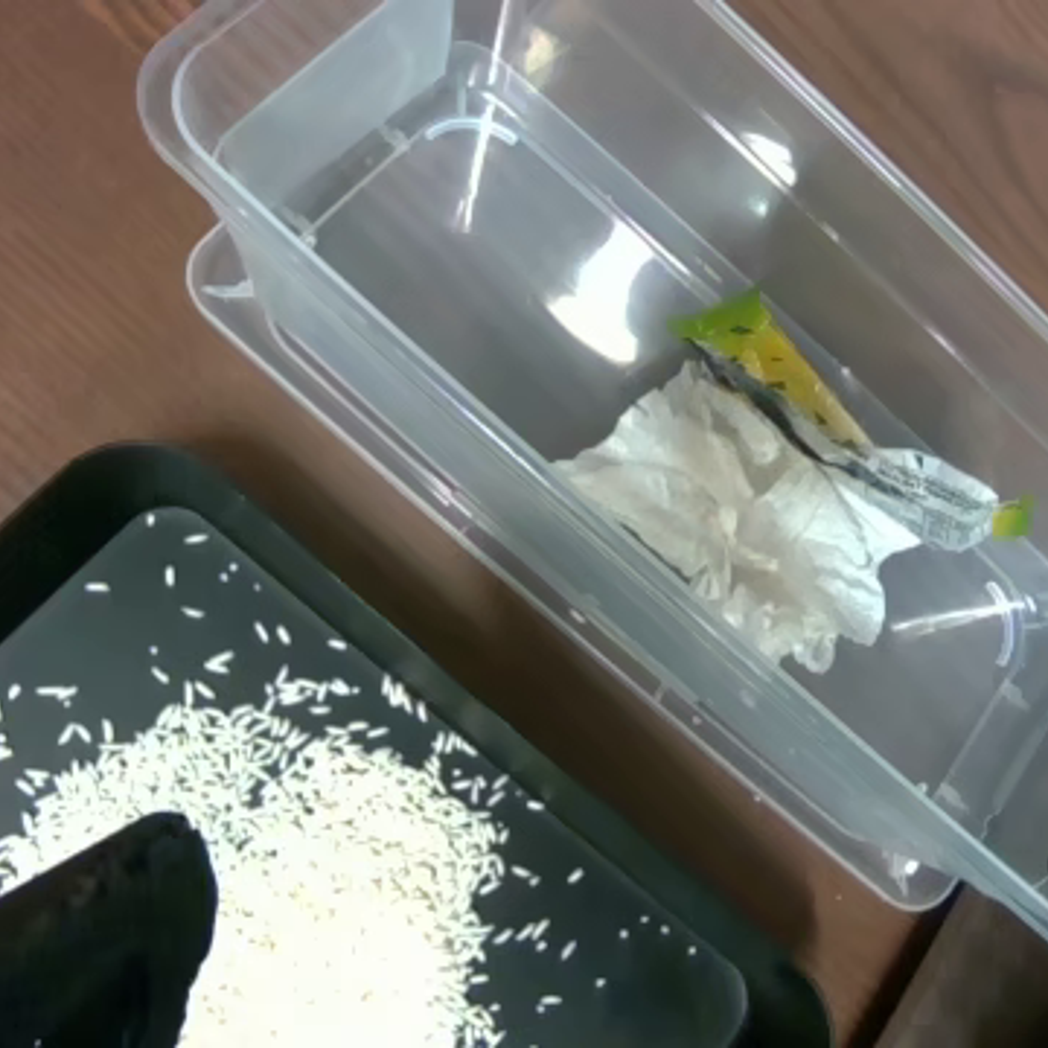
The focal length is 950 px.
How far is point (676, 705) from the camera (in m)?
0.318
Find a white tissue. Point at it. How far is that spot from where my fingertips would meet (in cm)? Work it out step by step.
Where the fingertips would meet: pixel (617, 860), depth ≈ 9.5 cm
White tissue: pixel (758, 522), depth ≈ 29.7 cm
Forward = object depth - fingertip depth = 29.7 - 9.5 = 20.2 cm
Right of the fingertips ≈ 4.2 cm
Down from the fingertips ≈ -3.5 cm
Total distance = √(forward² + right² + down²) = √(20.2² + 4.2² + (-3.5)²) = 20.9 cm
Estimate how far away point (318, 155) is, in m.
0.296
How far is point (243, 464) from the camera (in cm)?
29.8
